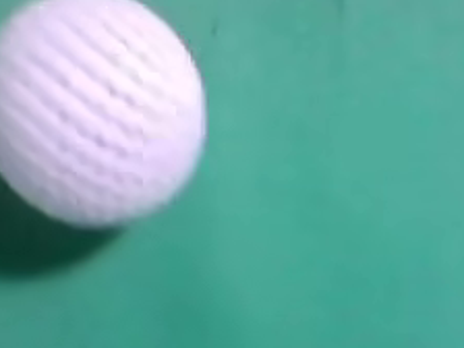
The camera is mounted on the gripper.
* **gripper opening for the white dimpled ball:** 0.04 meters
* **the white dimpled ball camera range:** 0.16 meters
